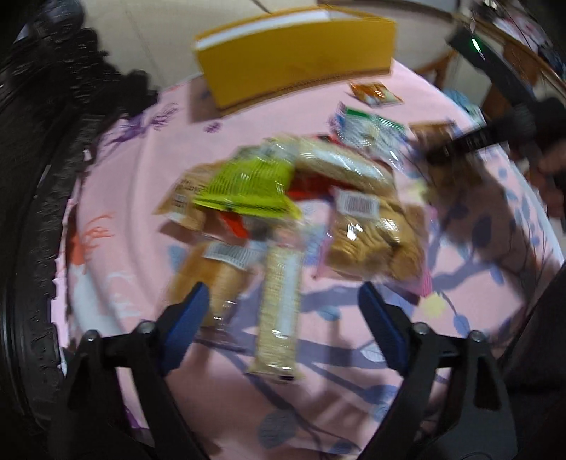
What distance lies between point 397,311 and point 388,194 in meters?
0.12

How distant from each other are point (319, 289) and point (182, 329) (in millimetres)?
119

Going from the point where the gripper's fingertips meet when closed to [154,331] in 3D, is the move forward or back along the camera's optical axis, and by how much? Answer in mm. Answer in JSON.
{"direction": "back", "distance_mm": 64}

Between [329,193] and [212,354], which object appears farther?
[329,193]

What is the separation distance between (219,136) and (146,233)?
16.7cm

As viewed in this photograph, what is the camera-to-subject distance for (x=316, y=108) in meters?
0.28

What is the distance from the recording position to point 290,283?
5.96 inches

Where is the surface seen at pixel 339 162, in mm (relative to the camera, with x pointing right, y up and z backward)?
(47, 52, -173)

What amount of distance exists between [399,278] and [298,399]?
127mm

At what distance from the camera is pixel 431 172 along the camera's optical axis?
19.9 centimetres

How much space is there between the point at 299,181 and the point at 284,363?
0.16 m

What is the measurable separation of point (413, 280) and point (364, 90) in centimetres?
26.9

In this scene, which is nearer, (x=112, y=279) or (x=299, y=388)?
(x=299, y=388)

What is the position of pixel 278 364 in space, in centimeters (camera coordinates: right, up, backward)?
(-0.3, -9.7, -12.9)

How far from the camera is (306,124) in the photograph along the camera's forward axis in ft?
0.87

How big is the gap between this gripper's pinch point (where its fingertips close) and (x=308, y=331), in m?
0.06

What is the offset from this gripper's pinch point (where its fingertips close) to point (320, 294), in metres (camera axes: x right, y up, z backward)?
(0.031, -0.021, -0.039)

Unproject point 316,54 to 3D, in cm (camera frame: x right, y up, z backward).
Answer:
(4.9, 25.4, -24.7)

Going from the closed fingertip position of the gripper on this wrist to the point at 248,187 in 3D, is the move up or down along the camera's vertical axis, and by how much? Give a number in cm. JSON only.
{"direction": "up", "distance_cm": 6.6}

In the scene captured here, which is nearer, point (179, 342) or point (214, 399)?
point (179, 342)

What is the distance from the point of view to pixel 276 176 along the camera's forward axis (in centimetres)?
17.3

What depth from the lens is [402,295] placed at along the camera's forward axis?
0.15 m

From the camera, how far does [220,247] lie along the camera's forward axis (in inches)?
6.39

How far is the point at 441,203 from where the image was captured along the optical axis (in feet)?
0.60

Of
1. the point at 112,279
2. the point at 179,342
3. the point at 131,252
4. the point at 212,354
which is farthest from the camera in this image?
the point at 131,252

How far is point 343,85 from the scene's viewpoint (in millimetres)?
301

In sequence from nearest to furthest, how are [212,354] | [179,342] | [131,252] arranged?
[179,342], [212,354], [131,252]
